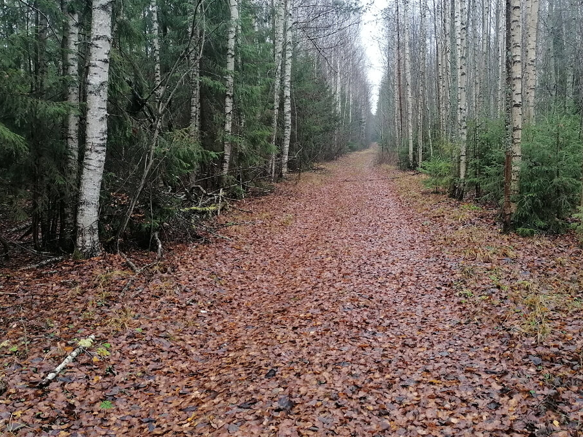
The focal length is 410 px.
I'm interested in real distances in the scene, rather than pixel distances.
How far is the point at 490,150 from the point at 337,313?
7856mm

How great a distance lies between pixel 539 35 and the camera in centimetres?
2344

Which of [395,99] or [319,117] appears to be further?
[395,99]

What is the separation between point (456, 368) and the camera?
4400mm

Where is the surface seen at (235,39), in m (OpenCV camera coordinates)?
(-1.68, -5.44, 12.39)

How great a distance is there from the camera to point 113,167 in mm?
8785

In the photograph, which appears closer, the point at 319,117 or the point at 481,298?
the point at 481,298

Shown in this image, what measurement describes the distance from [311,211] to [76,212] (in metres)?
7.03

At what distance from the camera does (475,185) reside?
12419 mm

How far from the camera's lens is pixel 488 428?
3498 millimetres

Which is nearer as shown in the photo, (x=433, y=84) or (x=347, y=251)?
(x=347, y=251)

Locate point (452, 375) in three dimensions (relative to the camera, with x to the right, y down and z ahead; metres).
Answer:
(1.69, 1.64, 4.28)

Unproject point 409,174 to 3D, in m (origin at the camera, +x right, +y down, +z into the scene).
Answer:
(6.45, -2.43, 21.94)

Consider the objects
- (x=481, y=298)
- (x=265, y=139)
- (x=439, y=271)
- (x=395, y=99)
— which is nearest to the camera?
(x=481, y=298)

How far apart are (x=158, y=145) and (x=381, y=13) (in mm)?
21536

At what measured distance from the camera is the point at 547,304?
17.2 feet

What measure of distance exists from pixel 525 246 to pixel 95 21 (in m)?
8.74

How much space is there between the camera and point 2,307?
5886 millimetres

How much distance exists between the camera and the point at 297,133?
21.9m

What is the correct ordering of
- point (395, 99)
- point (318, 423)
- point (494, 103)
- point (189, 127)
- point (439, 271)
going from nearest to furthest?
point (318, 423)
point (439, 271)
point (189, 127)
point (494, 103)
point (395, 99)

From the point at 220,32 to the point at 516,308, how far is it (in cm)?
1117

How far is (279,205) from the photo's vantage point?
1395 centimetres

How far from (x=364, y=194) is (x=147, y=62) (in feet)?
29.5
